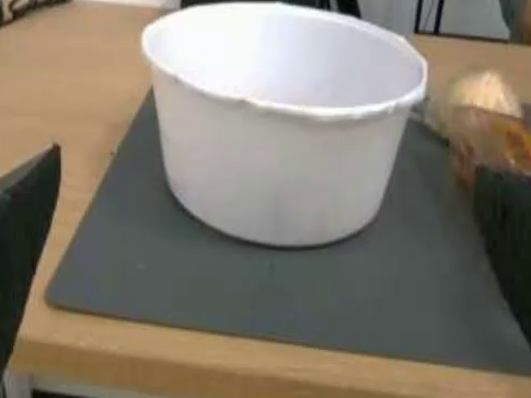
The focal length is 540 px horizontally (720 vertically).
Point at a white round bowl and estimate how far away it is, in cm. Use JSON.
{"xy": [309, 136], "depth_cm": 34.5}
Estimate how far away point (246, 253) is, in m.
0.389
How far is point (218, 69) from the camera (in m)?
0.525
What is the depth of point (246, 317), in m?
0.342
